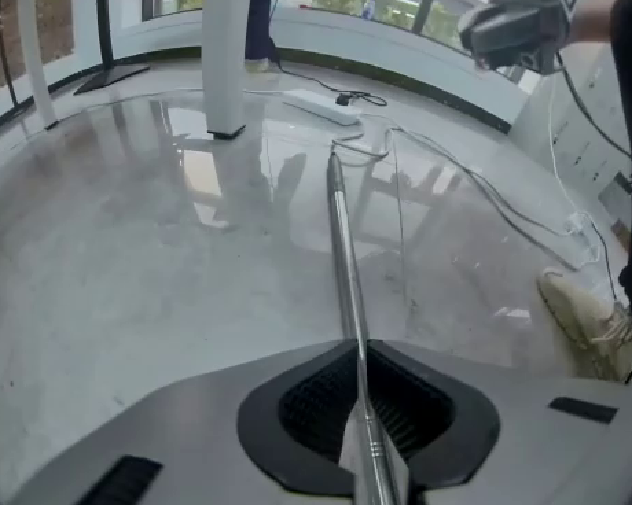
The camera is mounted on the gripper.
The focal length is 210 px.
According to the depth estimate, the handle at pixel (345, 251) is 8.0 inches from the camera.
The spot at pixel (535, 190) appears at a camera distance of 16.5 inches.
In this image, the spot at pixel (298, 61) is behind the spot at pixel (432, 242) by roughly 33.3 inches.
